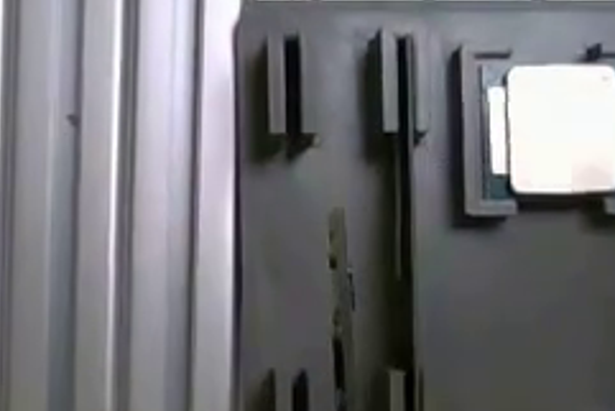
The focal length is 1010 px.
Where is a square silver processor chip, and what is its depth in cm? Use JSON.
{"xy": [572, 113], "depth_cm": 33.1}
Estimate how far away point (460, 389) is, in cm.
34.1
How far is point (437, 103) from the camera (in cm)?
34.0
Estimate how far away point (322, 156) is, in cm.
33.9
